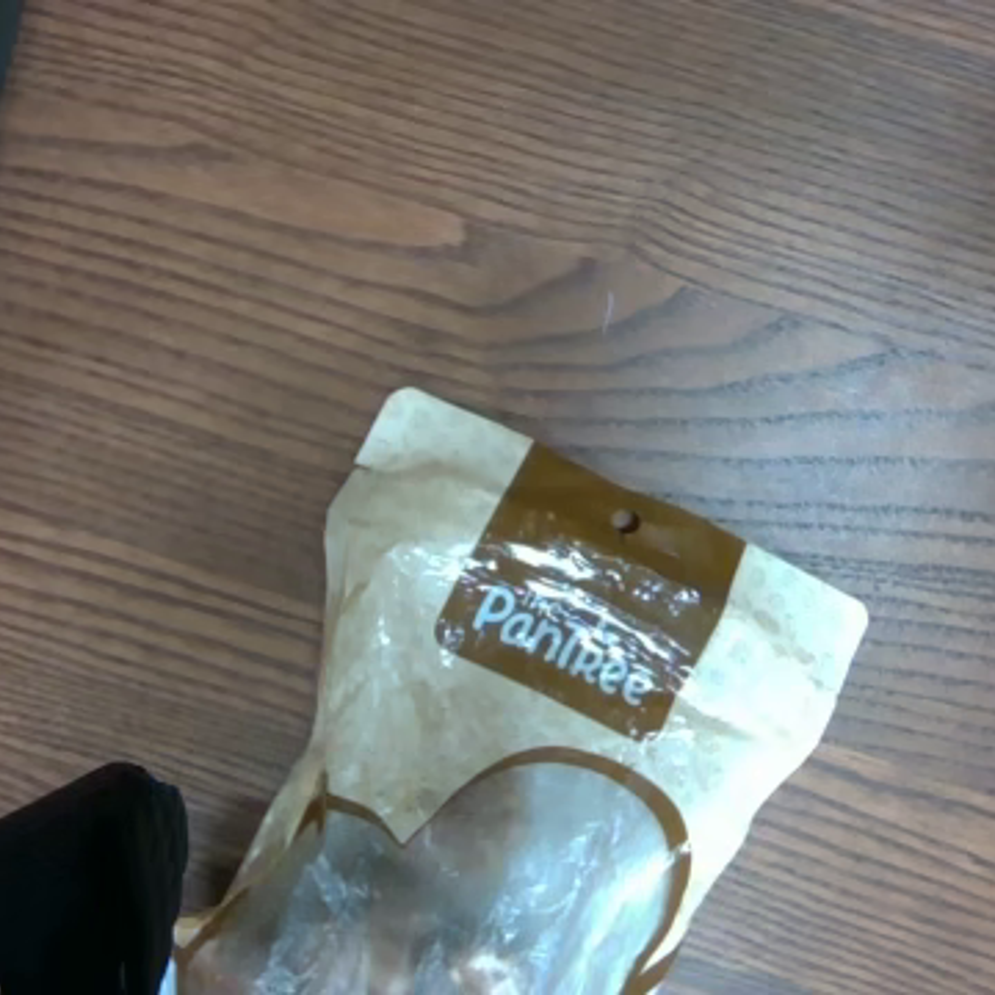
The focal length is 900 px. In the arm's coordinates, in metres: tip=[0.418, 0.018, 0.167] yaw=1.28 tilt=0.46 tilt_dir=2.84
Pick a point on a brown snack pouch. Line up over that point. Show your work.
Brown snack pouch: at (587, 659)
Spot straight below the gripper: (588, 625)
Gap right in the picture ≈ 0.000 m
Gap up in the picture ≈ -0.010 m
Picture right, in the arm's axes = (cos(yaw), sin(yaw)) = (cos(1.28), sin(1.28)) = (0.287, 0.958)
Picture up, in the arm's axes = (-sin(yaw), cos(yaw)) = (-0.958, 0.287)
Move = gap right · picture right + gap up · picture up = 0.000 · (0.287, 0.958) + (-0.010) · (-0.958, 0.287) = (0.010, -0.003) m
Target = tip + move = (0.418, 0.018) + (0.010, -0.003) = (0.428, 0.015) m
Length of the move = √(0.010² + (-0.003)²) = 0.010 m
Already lined up (within 0.02 m)? 0.010 < 0.02, so yes
